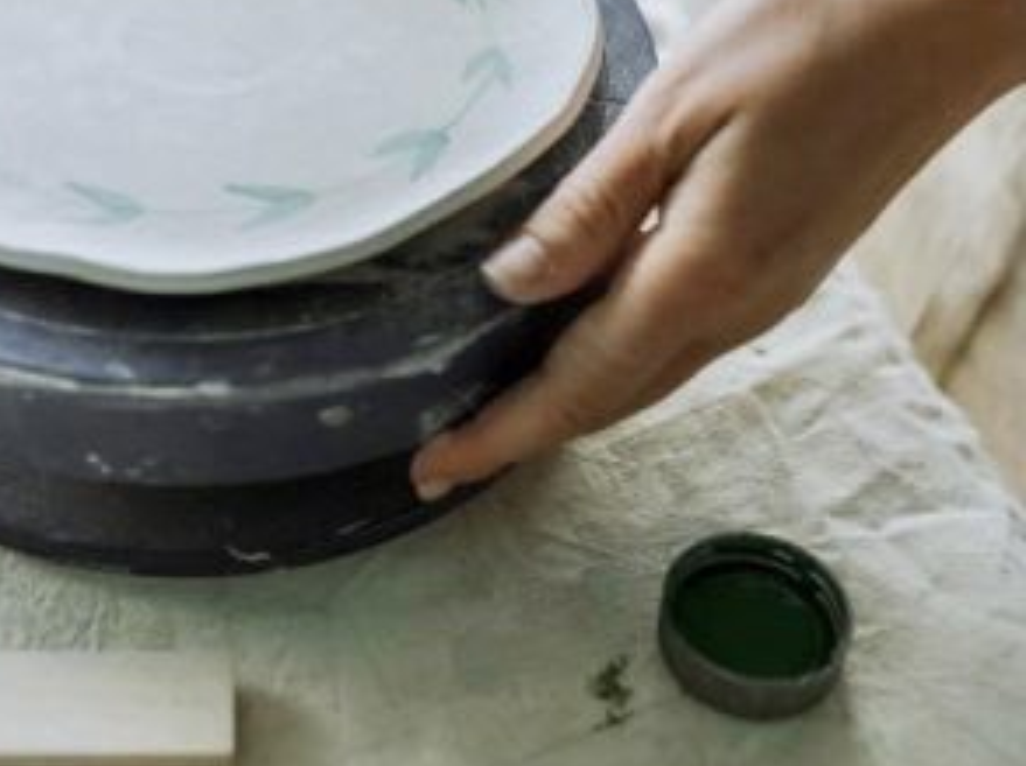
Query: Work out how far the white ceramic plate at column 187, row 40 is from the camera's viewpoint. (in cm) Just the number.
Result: 78.6
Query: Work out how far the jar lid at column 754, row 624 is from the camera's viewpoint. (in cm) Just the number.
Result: 76.4
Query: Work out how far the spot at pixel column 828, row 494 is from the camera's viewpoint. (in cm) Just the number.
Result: 80.2
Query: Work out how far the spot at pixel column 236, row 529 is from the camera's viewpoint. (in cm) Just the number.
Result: 75.9
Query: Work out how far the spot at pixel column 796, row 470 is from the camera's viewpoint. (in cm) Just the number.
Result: 80.9
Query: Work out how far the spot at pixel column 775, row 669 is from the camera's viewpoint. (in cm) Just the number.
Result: 75.4
